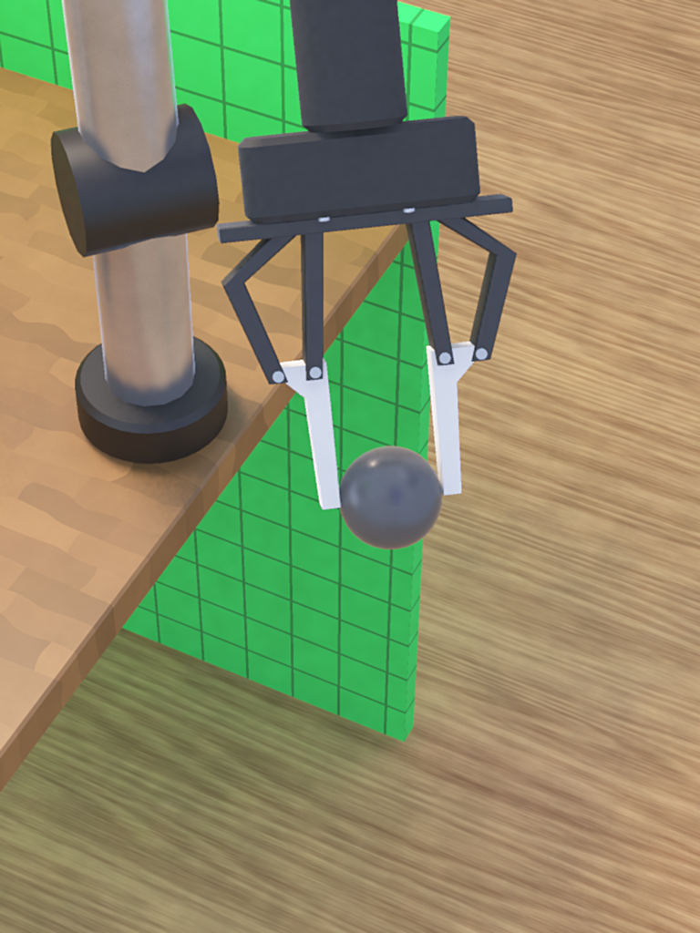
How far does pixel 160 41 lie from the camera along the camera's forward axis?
114.2 cm

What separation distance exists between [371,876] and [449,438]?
1.075m

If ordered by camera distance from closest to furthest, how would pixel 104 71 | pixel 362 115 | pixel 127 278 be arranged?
pixel 362 115 → pixel 104 71 → pixel 127 278

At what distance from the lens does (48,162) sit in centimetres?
153.1

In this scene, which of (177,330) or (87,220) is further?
(177,330)

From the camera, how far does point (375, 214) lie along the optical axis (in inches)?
32.79

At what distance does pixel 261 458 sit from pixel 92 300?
0.385 meters

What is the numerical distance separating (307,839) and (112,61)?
0.944 m

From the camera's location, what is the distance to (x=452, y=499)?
2.183 meters

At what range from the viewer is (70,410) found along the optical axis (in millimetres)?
1355

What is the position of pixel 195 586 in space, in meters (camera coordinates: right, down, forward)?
(-0.144, 0.111, 1.955)

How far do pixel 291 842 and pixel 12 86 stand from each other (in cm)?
72.2

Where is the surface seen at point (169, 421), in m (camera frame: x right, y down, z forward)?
(-0.111, -0.028, 1.299)

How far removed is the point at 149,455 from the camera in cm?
131.1

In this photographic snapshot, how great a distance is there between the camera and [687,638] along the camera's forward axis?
2058 mm

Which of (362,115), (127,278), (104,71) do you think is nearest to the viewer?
(362,115)

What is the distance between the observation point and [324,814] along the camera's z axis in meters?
1.912

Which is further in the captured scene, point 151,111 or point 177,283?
point 177,283

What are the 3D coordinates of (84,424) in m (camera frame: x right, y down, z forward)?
(-0.167, -0.027, 1.324)

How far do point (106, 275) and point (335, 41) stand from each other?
457mm

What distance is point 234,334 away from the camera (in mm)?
1406

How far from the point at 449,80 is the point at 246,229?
6.265 ft
